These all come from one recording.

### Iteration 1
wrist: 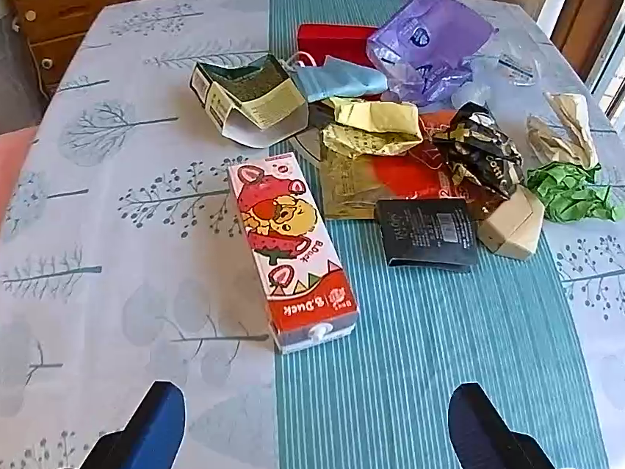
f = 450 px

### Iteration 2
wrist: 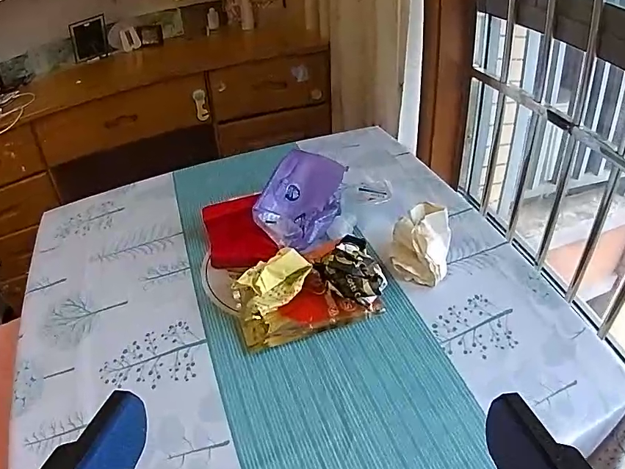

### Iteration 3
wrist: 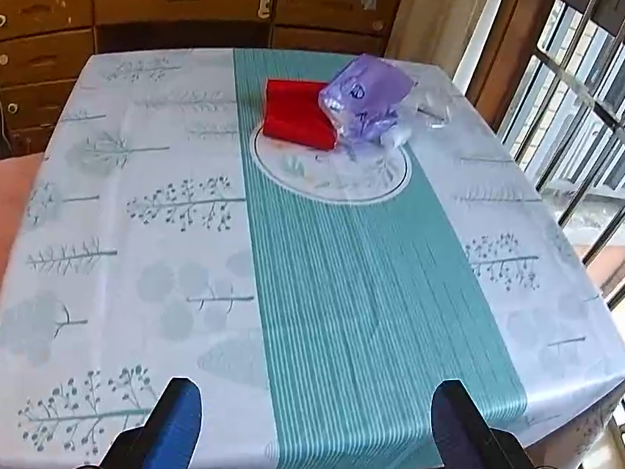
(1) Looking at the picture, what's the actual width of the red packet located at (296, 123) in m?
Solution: 0.09
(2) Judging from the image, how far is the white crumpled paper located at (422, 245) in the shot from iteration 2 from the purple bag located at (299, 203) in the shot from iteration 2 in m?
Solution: 0.19
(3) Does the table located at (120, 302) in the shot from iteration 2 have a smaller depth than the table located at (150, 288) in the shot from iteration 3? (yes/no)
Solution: no
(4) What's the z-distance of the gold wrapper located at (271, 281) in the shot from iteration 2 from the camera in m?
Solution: 0.52
